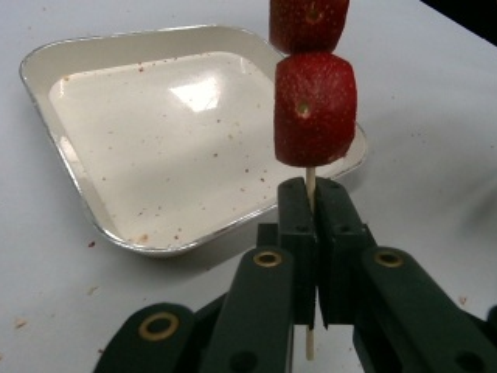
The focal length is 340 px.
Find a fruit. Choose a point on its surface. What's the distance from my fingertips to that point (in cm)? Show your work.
Where the fingertips would meet: pixel (302, 209), depth ≈ 11.4 cm
Fruit: pixel (316, 80), depth ≈ 7.9 cm
Forward = object depth - fingertip depth = 7.9 - 11.4 = -3.5 cm
Right of the fingertips ≈ 0.0 cm
Down from the fingertips ≈ -3.2 cm
Total distance = √(forward² + right² + down²) = √((-3.5)² + 0.0² + (-3.2)²) = 4.7 cm
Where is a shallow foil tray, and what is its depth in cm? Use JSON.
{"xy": [152, 98], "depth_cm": 19.8}
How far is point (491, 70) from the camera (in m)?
0.355
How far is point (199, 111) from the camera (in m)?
0.201
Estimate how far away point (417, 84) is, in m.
0.295
